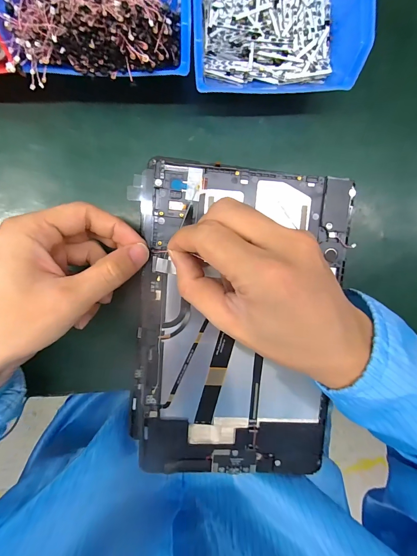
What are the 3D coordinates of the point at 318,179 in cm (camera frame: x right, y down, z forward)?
(8.3, -7.5, 21.8)

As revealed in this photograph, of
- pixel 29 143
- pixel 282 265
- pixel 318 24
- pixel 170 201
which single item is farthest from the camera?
pixel 29 143

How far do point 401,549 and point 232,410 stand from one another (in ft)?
0.593

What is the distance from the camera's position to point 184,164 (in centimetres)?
20.9

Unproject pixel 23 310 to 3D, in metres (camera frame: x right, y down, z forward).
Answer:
(-0.105, 0.018, 0.164)

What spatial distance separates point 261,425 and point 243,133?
0.258 m

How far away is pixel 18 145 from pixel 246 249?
243mm

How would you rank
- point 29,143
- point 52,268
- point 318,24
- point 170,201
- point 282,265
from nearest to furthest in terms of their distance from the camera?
point 282,265
point 52,268
point 170,201
point 318,24
point 29,143

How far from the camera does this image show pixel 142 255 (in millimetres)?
205

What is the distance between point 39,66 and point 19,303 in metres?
0.165

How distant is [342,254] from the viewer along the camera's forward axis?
224mm

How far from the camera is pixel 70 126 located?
261 mm

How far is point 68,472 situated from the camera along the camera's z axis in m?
0.223

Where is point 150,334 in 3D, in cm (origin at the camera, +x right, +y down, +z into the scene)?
(-4.4, 4.4, 22.2)

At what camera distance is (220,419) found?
238 mm

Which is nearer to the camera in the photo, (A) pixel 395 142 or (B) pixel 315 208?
(B) pixel 315 208

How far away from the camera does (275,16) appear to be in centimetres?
23.7

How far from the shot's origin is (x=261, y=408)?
0.285 meters

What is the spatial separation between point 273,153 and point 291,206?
7.7 centimetres

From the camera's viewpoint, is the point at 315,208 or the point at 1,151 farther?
the point at 1,151

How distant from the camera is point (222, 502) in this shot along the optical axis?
27.0 centimetres

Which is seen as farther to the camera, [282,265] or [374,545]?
[374,545]

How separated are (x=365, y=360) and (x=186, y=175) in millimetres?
172
